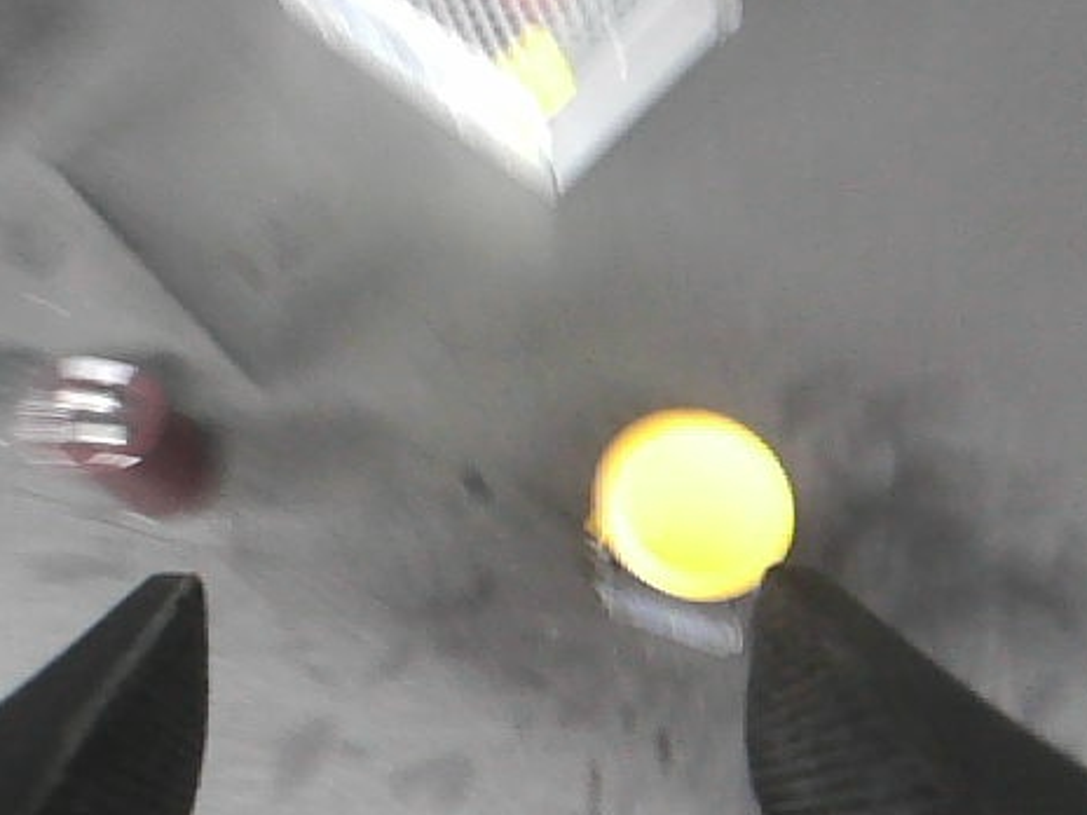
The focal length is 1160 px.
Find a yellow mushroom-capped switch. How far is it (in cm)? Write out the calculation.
Pixel: (694, 497)
Opposite edges: (628, 569), (759, 438)
Size in the image = sqrt((759 - 628)^2 + (569 - 438)^2) = 185 px
True size: about 3.7 cm
Depth = focal length * true size / size in the image = 1160 * 3.7 / 185 = 23.2 cm
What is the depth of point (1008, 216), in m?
0.33
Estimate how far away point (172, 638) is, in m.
0.10
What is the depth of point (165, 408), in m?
0.30
